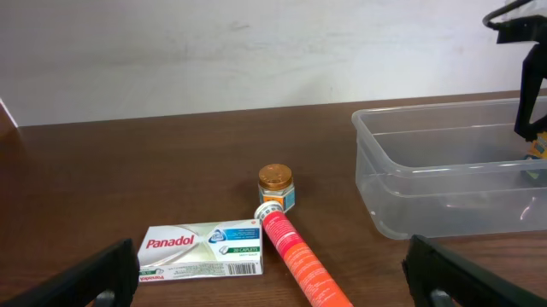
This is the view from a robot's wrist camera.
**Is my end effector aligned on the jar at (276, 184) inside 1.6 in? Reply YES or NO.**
NO

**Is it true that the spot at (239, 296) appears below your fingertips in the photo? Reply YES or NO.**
YES

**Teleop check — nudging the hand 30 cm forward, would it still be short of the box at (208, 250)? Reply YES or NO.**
NO

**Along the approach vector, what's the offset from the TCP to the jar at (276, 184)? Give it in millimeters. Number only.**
198

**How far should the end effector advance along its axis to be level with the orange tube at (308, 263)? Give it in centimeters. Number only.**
10.6

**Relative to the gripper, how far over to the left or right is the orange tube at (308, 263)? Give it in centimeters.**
right by 3.2

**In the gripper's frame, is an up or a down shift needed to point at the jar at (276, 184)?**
down

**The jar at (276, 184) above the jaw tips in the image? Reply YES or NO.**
YES

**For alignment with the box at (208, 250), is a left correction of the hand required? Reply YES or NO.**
YES

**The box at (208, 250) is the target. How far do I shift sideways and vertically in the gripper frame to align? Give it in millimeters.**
left by 62; down by 127

